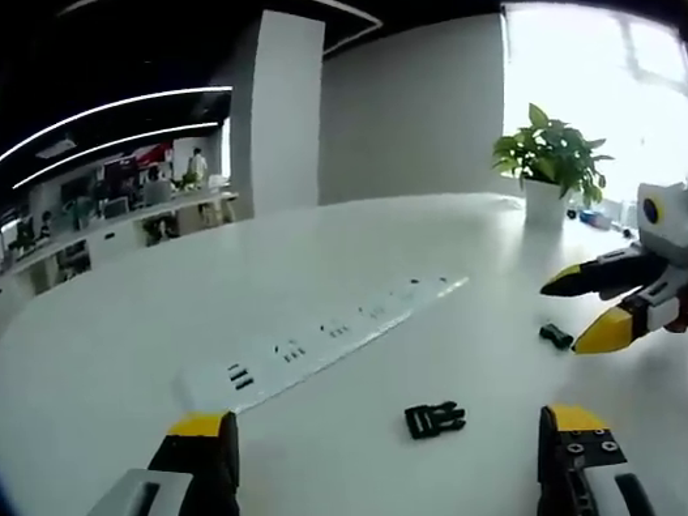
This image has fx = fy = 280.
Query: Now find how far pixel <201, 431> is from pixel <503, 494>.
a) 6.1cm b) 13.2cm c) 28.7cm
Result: b)
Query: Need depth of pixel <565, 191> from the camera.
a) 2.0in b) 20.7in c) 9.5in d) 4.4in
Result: b)
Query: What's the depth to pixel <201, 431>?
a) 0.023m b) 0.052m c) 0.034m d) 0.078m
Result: d)
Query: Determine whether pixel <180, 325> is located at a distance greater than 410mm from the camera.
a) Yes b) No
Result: b)
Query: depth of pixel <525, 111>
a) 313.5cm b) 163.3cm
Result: b)
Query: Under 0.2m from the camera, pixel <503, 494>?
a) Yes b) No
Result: a)
